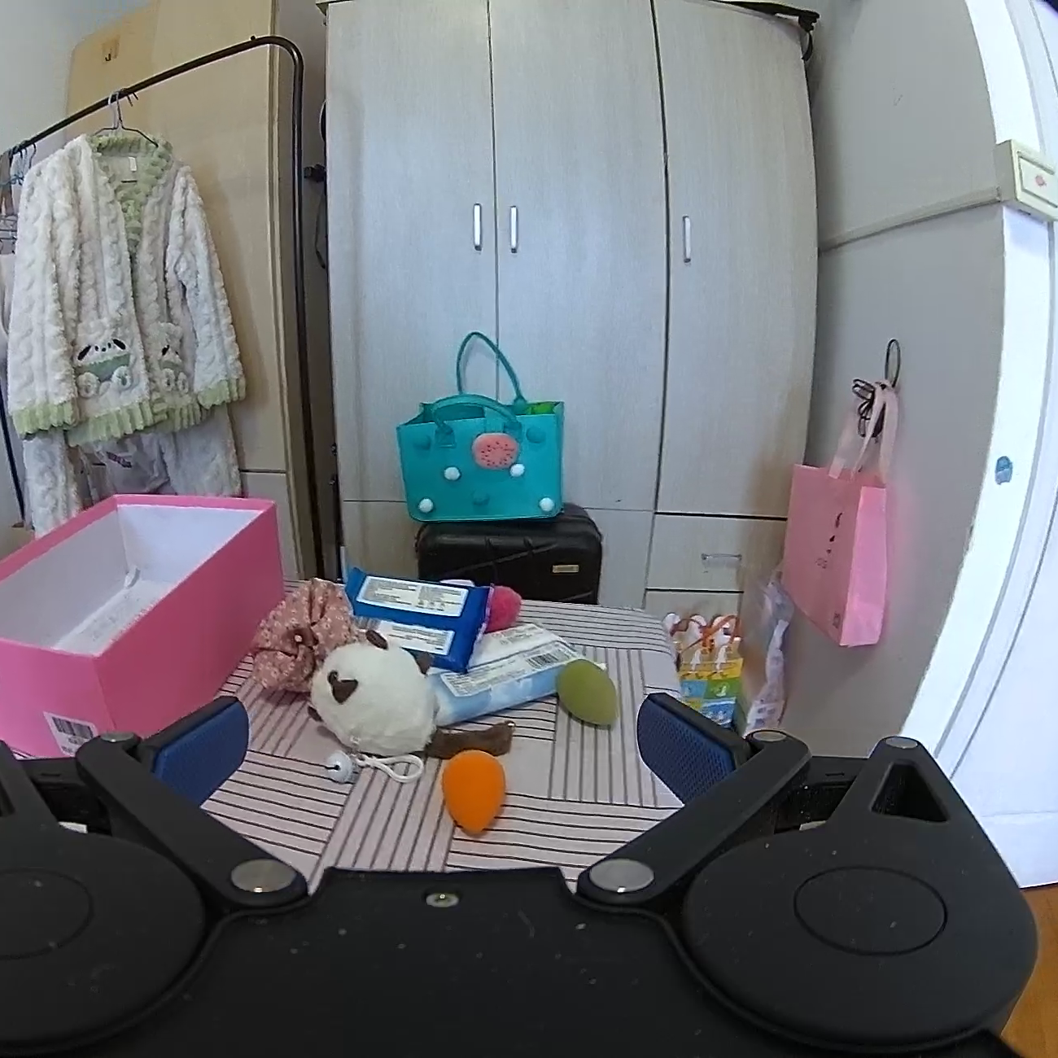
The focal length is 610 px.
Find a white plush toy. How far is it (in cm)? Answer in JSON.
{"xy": [373, 696], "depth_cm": 38.0}
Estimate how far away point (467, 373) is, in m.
1.209
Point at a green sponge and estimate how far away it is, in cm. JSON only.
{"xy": [590, 696], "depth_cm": 42.6}
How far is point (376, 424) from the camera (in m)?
1.280
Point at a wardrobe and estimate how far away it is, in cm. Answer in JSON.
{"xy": [580, 181], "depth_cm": 101.4}
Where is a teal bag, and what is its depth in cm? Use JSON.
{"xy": [477, 456], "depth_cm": 107.7}
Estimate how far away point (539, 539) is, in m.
1.113
